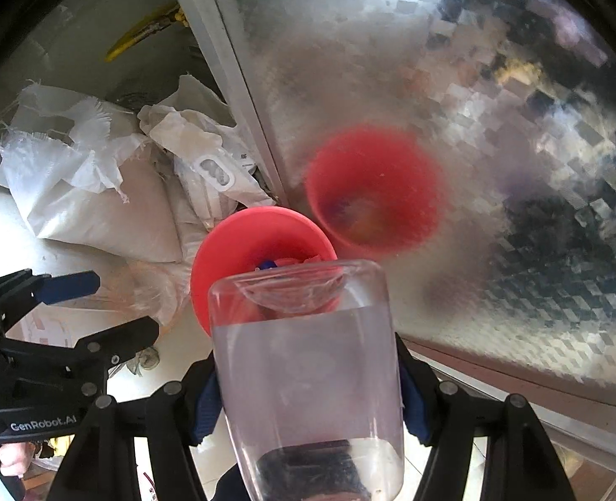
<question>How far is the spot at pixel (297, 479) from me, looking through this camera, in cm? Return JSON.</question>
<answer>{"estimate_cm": 6.2}</answer>
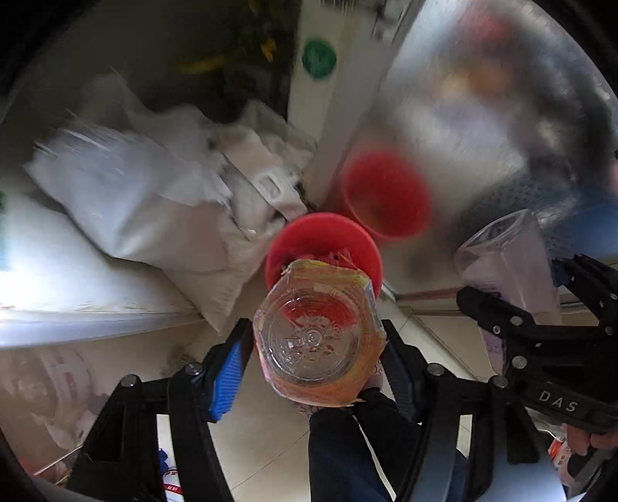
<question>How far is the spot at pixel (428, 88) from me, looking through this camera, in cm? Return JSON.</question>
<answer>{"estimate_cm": 14.5}</answer>
